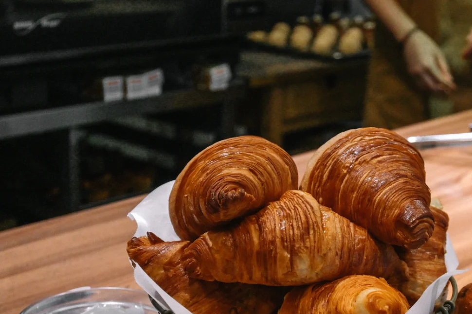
**Question:** Hey, which is nearer the camera, the croissant at (x=289, y=247) or the spot at (x=16, y=68)?
(1) the spot at (x=16, y=68) (2) the croissant at (x=289, y=247)
**Answer:** 2

**Question:** Distance, the spot at (x=27, y=30) to the croissant at (x=289, y=247)?
(1) 0.3 m (2) 1.2 m (3) 0.6 m (4) 0.2 m
**Answer:** 2

**Question:** How far back from the lens is the spot at (x=75, y=23)?
(1) 2.7 m (2) 4.1 m (3) 1.8 m (4) 1.2 m
**Answer:** 3

**Question:** How do the spot at (x=27, y=30) and the spot at (x=129, y=296) compare, which is closer to the camera?
(1) the spot at (x=27, y=30) (2) the spot at (x=129, y=296)
**Answer:** 2

**Question:** Could you work out the distance between the spot at (x=75, y=23) and the spot at (x=129, y=296)?
(1) 1.1 m (2) 2.3 m
**Answer:** 1

